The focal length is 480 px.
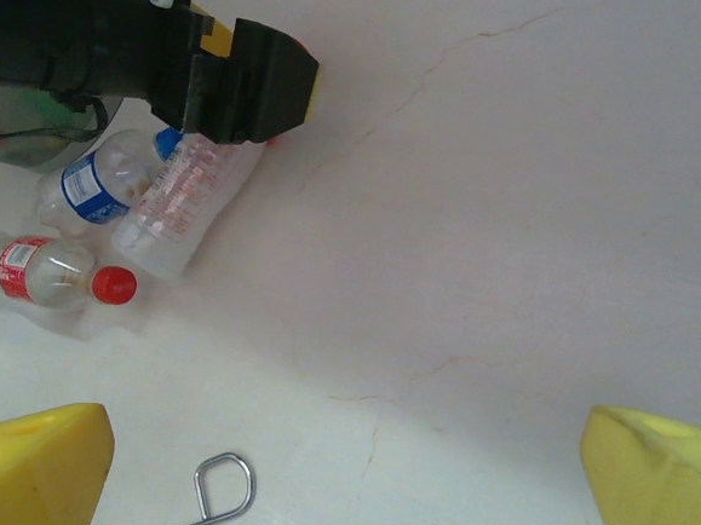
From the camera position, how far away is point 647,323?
232mm

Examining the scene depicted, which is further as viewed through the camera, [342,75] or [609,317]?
[342,75]

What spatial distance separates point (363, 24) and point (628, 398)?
1.006ft

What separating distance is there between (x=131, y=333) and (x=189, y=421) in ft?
0.33

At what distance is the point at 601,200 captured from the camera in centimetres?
25.6

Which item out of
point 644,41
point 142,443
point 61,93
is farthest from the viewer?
point 142,443

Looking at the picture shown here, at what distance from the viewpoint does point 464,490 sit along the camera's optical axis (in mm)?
251

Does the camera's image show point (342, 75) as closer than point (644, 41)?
No

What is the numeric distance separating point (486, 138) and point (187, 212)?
204 millimetres

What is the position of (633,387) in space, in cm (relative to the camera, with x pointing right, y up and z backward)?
(13.5, -6.0, -22.9)

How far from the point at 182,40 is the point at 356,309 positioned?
182mm

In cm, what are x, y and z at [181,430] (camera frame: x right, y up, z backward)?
(-12.4, -12.2, -34.4)

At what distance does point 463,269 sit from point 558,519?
0.13 meters

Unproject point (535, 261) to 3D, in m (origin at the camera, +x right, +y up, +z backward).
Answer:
(0.102, 0.000, -0.263)

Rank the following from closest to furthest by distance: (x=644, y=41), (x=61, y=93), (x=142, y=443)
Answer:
(x=61, y=93), (x=644, y=41), (x=142, y=443)

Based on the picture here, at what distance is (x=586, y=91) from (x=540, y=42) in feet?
0.15

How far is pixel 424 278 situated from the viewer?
289 millimetres

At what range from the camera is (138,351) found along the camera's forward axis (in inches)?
15.08

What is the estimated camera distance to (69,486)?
0.08m

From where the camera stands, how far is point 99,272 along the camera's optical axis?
0.36 m

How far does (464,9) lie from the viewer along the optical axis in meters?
0.33

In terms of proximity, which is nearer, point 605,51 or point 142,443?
point 605,51

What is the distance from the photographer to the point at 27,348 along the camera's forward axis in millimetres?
453
